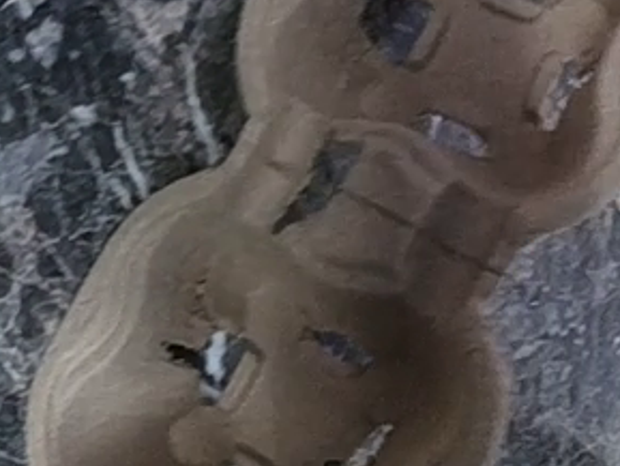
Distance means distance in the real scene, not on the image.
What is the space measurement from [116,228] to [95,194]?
10 millimetres

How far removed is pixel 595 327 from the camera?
31.7 centimetres

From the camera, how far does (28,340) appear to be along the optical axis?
175 millimetres

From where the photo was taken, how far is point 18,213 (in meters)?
0.165

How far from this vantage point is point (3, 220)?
163 millimetres

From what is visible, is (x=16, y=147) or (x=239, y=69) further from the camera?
(x=239, y=69)

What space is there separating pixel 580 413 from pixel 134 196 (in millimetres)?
250

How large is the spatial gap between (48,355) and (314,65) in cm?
10.2

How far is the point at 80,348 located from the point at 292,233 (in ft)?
0.197

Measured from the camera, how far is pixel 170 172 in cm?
18.4

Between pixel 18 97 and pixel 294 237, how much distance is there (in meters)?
0.073

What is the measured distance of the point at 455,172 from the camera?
0.512ft

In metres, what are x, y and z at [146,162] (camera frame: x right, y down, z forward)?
(-0.041, -0.017, 0.179)

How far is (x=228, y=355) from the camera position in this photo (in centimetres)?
19.7

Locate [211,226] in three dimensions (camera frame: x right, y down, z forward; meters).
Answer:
(-0.024, -0.002, 0.181)

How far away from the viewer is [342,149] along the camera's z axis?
0.165 m

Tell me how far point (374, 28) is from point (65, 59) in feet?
0.279

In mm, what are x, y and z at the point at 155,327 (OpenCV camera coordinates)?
(-39, 24, 182)

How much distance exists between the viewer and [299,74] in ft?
0.607
